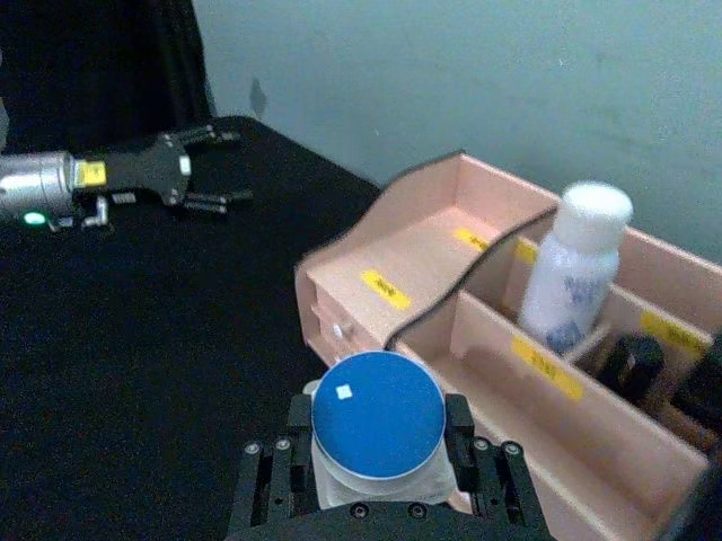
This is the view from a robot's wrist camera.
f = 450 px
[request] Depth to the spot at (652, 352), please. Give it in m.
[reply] Depth: 0.240 m.
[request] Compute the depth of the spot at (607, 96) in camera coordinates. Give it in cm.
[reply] 36.2 cm from the camera.
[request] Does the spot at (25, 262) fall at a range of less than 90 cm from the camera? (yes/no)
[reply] Yes
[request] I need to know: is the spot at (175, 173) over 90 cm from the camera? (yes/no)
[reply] No
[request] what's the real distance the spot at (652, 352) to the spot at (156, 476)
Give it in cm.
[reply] 33.2 cm or so.
